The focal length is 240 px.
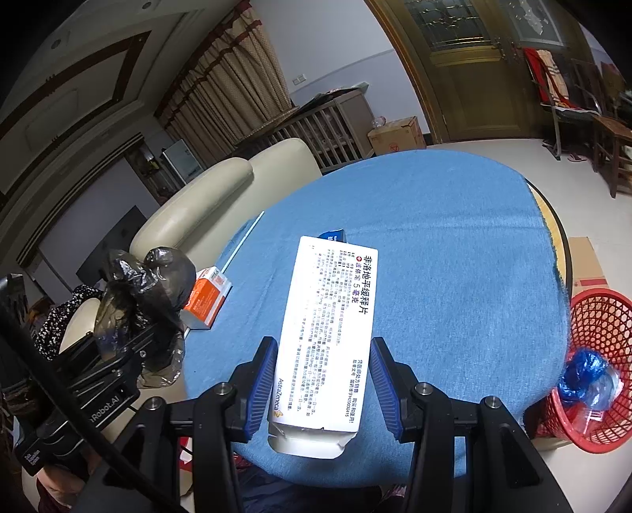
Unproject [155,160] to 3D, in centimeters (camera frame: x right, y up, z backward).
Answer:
(-274.9, 196.0, -304.3)

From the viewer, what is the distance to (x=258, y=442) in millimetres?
245

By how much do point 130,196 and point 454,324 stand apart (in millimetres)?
4274

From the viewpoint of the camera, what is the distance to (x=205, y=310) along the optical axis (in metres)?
0.482

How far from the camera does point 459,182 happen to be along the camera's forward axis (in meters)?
0.419

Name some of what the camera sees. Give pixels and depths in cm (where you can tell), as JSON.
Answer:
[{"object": "long white medicine box", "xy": [330, 336], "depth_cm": 11.1}, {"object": "red mesh basket", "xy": [597, 339]}]

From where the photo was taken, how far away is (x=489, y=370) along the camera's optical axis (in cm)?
18.6

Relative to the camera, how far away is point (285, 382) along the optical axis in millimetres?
102

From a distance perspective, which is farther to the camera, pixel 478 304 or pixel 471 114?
pixel 471 114

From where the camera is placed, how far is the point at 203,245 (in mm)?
726

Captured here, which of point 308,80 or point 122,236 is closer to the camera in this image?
point 308,80

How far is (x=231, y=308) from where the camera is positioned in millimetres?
490

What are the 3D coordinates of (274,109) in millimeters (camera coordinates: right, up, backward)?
(-561, 2100, -2481)

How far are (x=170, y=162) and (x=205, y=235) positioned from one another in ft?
11.790

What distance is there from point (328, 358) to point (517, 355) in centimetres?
21.3

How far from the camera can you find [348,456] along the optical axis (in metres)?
0.194

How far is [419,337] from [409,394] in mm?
202

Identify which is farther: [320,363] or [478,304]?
[478,304]
